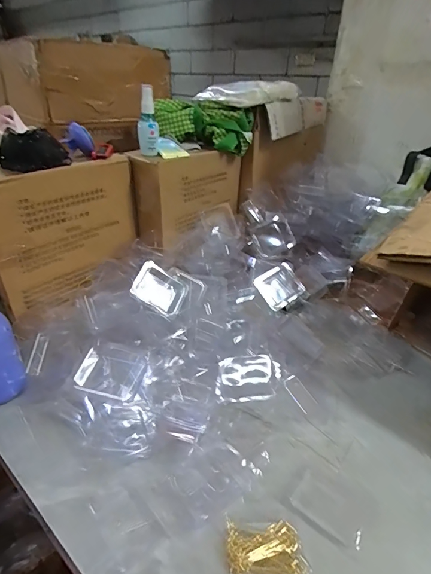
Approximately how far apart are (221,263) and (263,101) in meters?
0.372

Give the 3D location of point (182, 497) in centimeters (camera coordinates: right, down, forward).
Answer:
(-3.7, 23.6, 38.4)

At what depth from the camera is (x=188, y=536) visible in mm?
352

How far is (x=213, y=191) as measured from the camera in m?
0.804

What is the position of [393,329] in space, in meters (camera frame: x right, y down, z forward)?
(0.347, 0.082, 0.668)

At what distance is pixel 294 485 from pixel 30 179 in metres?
0.566

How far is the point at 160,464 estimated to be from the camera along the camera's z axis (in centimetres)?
41.2

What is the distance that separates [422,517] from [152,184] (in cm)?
64.0

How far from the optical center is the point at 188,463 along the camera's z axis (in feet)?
1.356

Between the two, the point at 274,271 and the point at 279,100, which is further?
the point at 279,100

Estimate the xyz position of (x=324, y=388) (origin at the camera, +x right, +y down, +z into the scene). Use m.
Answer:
(0.167, 0.157, 0.527)

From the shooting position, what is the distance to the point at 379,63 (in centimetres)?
89.7

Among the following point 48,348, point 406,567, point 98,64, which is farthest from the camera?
point 98,64

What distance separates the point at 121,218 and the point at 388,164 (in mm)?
764

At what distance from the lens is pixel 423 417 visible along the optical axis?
19.35 inches

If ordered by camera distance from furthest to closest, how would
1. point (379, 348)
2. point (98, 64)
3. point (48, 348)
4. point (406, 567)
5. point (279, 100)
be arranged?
point (279, 100)
point (98, 64)
point (379, 348)
point (48, 348)
point (406, 567)

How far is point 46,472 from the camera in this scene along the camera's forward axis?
0.407 m

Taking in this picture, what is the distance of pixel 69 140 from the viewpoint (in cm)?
64.1

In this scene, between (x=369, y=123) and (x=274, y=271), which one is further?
(x=369, y=123)

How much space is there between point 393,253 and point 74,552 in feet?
1.694

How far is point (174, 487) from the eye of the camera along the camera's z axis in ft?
1.287

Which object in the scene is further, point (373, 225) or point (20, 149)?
point (373, 225)

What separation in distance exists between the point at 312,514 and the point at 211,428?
0.149m
